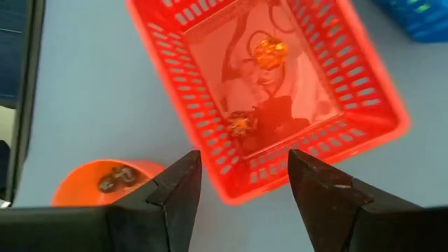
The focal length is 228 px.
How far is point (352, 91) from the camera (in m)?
0.150
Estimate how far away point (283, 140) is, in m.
0.185
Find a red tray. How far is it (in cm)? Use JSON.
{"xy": [353, 84], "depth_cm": 14.6}
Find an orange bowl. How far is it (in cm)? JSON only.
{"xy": [94, 183], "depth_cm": 20.2}
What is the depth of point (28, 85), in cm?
23.8
